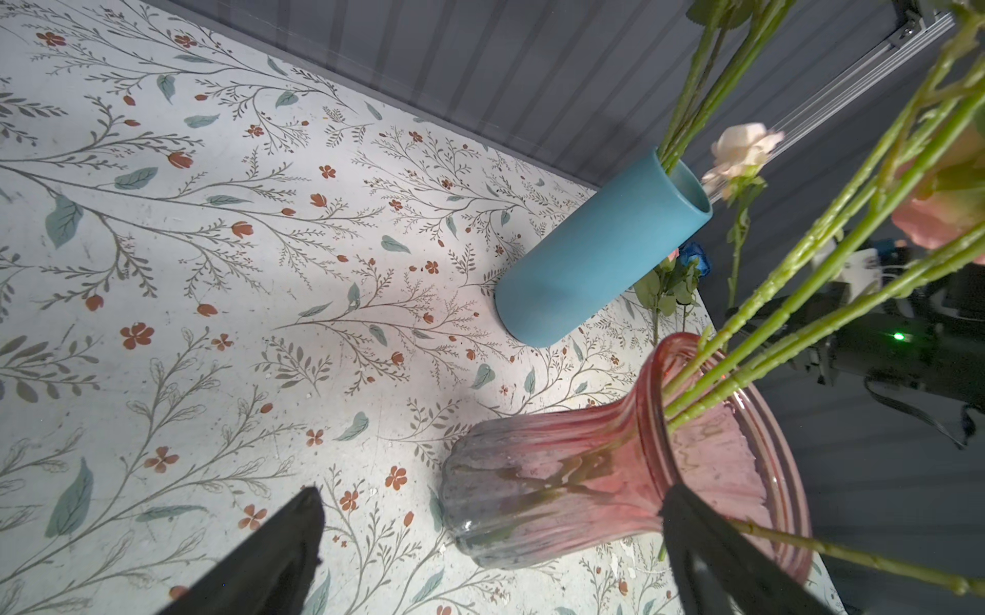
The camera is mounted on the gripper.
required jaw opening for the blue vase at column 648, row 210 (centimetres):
8
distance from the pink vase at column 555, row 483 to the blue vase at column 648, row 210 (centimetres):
19
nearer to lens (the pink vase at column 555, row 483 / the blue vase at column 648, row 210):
pink vase
